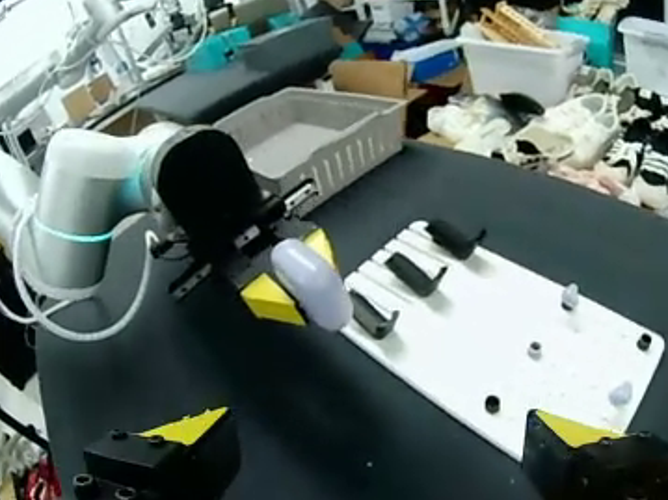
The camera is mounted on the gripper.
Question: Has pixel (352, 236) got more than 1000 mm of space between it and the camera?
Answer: no

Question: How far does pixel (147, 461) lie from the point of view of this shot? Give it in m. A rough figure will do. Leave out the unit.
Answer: 0.06

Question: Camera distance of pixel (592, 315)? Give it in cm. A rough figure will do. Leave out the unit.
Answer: 28

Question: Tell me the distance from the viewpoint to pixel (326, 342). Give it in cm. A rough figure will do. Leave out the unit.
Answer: 36

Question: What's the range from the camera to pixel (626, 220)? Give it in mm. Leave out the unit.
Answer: 360

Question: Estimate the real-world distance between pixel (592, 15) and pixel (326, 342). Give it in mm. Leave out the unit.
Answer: 1587

